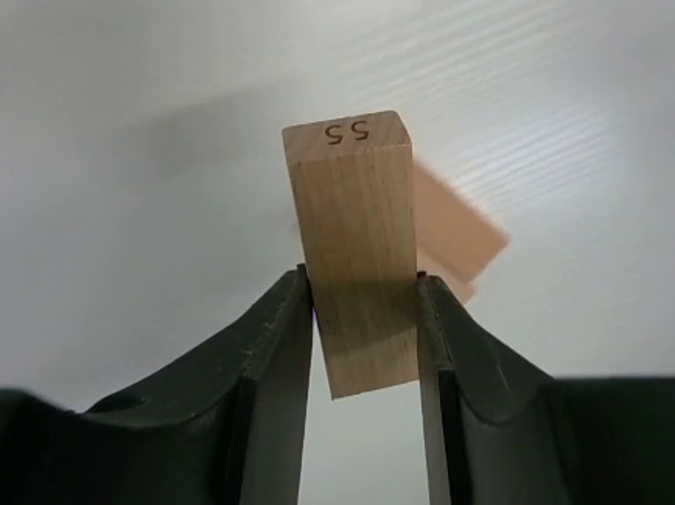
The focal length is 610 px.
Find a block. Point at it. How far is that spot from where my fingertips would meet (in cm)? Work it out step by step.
Where the fingertips would meet: pixel (363, 285), depth ≈ 14.9 cm
Block: pixel (349, 165), depth ≈ 11.9 cm
Forward = object depth − fingertip depth = 11.9 − 14.9 = -3.0 cm
Right of the fingertips ≈ -0.2 cm
Down from the fingertips ≈ -2.7 cm
Distance = √(forward² + right² + down²) = √((-3.0)² + (-0.2)² + (-2.7)²) = 4.0 cm
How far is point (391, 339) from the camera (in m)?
0.146
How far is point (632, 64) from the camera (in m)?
0.247
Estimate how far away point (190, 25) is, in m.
0.210
